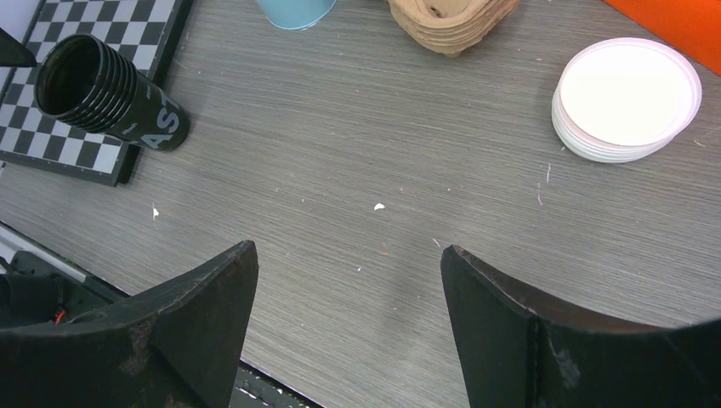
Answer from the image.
Question: Does point (451, 257) or point (146, 202) sit farther from the camera?
Answer: point (146, 202)

Question: Need to know if point (520, 122) is further from the camera than point (657, 263).
Answer: yes

Question: Estimate the distance from the camera to point (95, 373).
Answer: around 5.7 cm

Question: So which is further, point (284, 95) or point (404, 237)?
Answer: point (284, 95)

Question: Roughly how far is point (404, 237) from point (95, 373) in the actual scene?
Answer: around 30.0 cm

